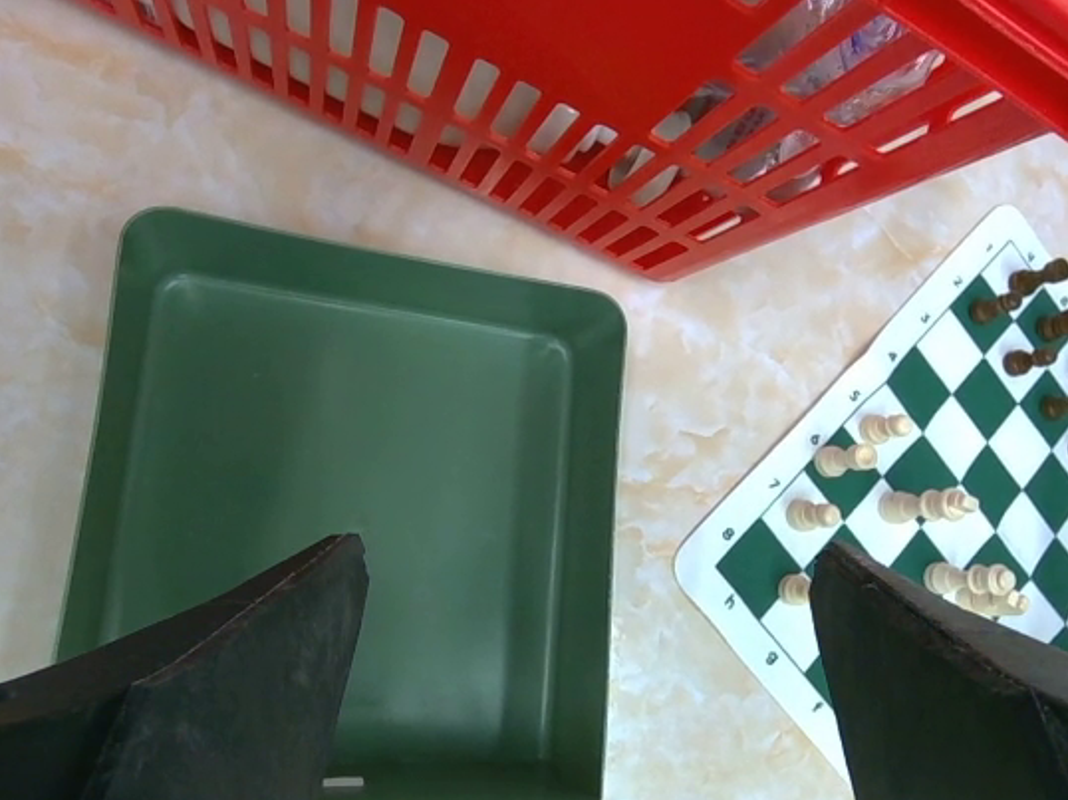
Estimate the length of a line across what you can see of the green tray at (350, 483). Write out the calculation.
Real size ≈ 18.6 cm
Edges: (83, 484), (613, 568)
Apparent size = √((613 - 83)² + (568 - 484)²) = 537 px
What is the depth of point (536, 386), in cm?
35.8
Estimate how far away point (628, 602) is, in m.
0.36
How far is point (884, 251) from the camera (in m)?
0.44
